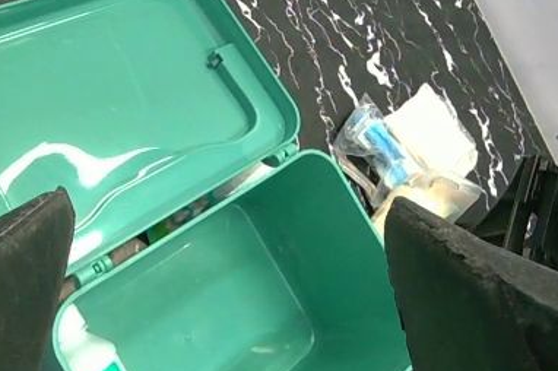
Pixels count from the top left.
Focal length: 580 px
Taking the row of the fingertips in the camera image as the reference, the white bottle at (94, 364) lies below it.
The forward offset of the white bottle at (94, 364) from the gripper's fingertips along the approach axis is 36 millimetres.
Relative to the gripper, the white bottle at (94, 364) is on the left.
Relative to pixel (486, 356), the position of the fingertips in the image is higher.
